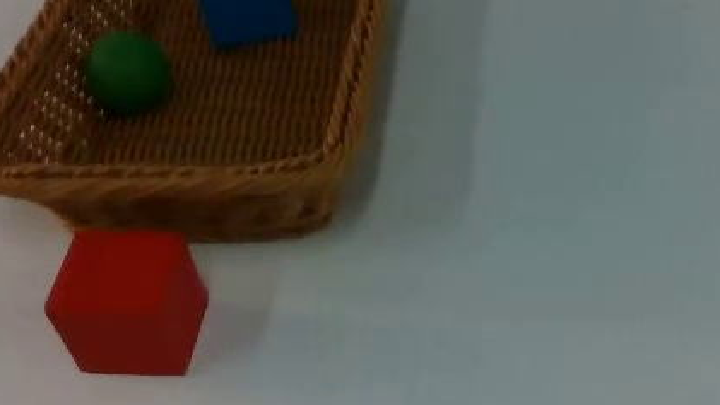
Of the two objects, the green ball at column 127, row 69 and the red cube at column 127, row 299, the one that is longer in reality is the red cube.
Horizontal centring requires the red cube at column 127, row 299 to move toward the right.
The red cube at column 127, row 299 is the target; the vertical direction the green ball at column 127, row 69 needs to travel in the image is down.
